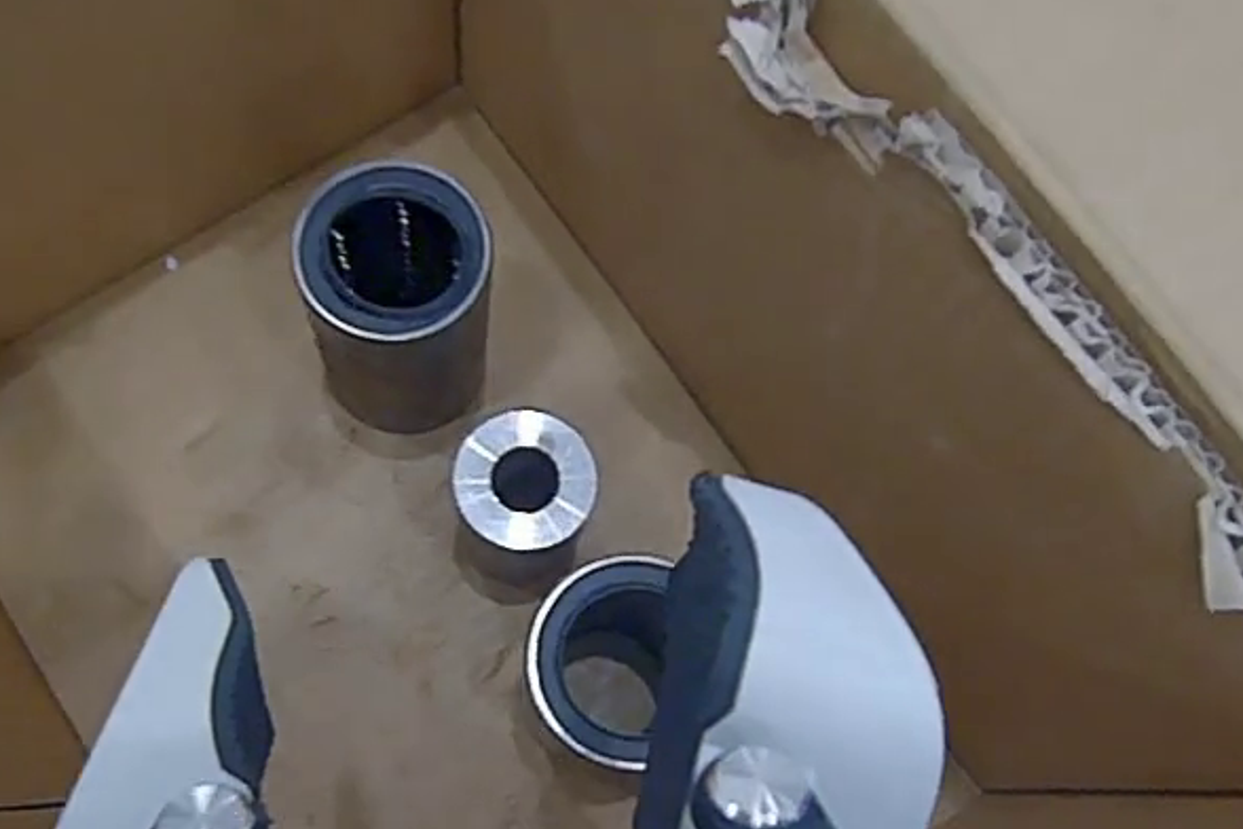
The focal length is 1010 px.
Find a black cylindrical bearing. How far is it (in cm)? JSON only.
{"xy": [394, 248], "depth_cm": 28.1}
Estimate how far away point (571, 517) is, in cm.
26.2
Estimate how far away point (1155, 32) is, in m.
0.163
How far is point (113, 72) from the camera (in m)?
0.252
